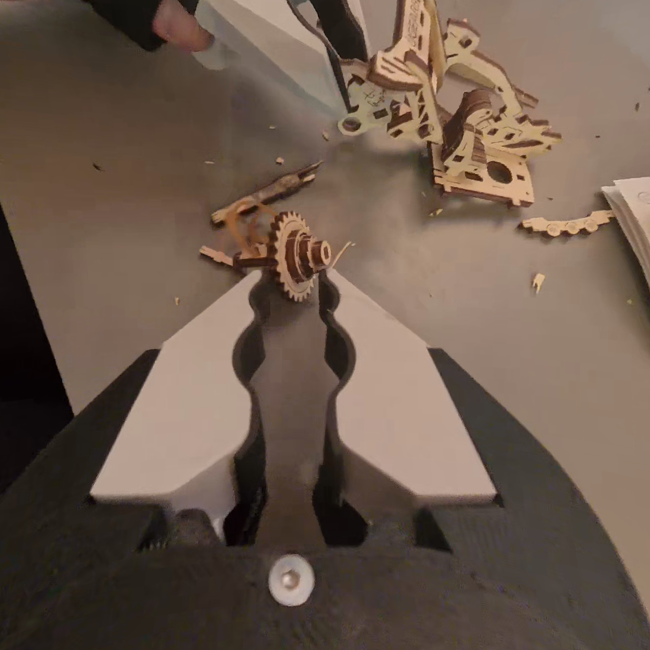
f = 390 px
the point at (x=419, y=155) / the toothed strip at (x=566, y=224) distance: 7 cm
the point at (x=419, y=493) / the point at (x=169, y=381) distance: 5 cm
the point at (x=104, y=122) / the point at (x=513, y=479) distance: 22 cm
the point at (x=462, y=526) / the point at (x=339, y=215) distance: 14 cm
sensor-to-toothed strip at (x=566, y=224) distance: 18 cm
camera proximity the point at (x=104, y=122) vs the point at (x=513, y=479): the point at (x=513, y=479)
